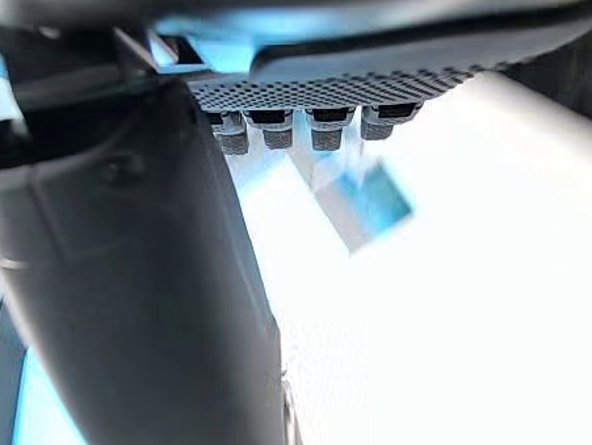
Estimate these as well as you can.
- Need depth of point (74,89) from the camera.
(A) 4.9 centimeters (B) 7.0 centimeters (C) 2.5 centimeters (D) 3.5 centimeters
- A
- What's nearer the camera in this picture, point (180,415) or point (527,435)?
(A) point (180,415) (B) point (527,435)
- A
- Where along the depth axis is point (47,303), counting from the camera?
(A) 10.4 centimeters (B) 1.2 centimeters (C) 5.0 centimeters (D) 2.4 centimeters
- C
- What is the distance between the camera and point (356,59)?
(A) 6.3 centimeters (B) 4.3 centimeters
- A
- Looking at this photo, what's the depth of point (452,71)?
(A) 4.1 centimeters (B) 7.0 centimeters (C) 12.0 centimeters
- B
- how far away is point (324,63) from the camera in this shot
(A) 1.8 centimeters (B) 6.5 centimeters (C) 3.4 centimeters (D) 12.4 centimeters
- B
